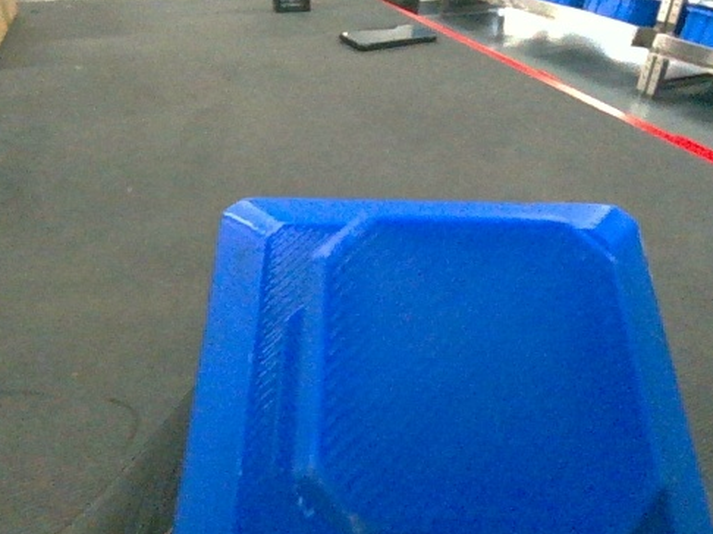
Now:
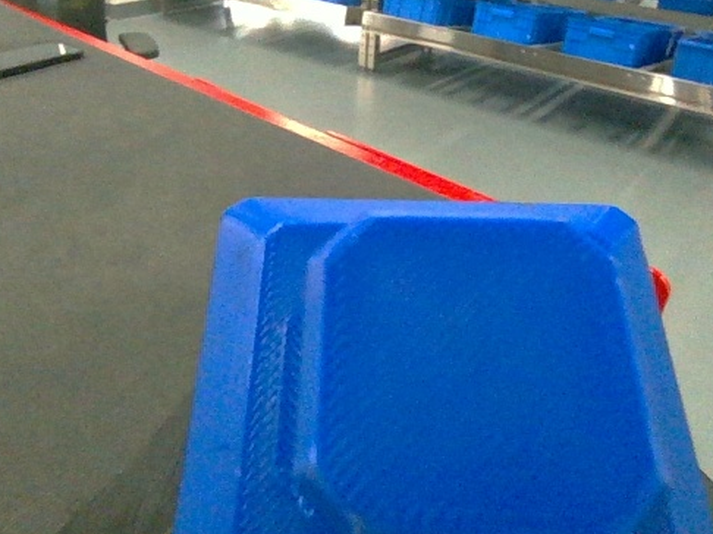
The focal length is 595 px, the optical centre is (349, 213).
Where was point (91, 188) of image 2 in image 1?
[470, 144]
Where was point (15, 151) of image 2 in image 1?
[402, 107]
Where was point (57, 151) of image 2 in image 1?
[435, 112]
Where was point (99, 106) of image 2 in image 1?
[458, 82]
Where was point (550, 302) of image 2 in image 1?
on the gripper
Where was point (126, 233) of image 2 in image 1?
[509, 182]
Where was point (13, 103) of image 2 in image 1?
[390, 70]
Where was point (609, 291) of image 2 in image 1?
on the gripper
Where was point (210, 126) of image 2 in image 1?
[559, 113]
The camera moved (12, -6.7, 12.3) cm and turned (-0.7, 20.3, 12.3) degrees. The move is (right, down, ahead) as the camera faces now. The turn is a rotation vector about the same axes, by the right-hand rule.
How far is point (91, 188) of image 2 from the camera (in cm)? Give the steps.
In image 1: (470, 144)
Lens distortion: small
With the camera's turn undone = (470, 144) rotated by (0.7, -20.3, -12.3) degrees = (240, 135)
Parallax in x = 240 − 91 = 149 px
Pixels from centre = 240 − 349 = -109 px
Depth = (focal length × move right − pixels from centre × move ahead) / parallax = (595 × 12 − (-109) × 12.3) / 149 = (7140 − (-1340.7)) / 149 = 8480.7 / 149 = 56.9 cm
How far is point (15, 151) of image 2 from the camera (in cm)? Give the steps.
In image 1: (402, 107)
Lens distortion: small
With the camera's turn undone = (402, 107) rotated by (0.7, -20.3, -12.3) degrees = (163, 109)
Parallax in x = 163 − 15 = 148 px
Pixels from centre = 163 − 349 = -186 px
Depth = (focal length × move right − pixels from centre × move ahead) / parallax = (595 × 12 − (-186) × 12.3) / 148 = (7140 − (-2287.8)) / 148 = 9427.8 / 148 = 63.7 cm
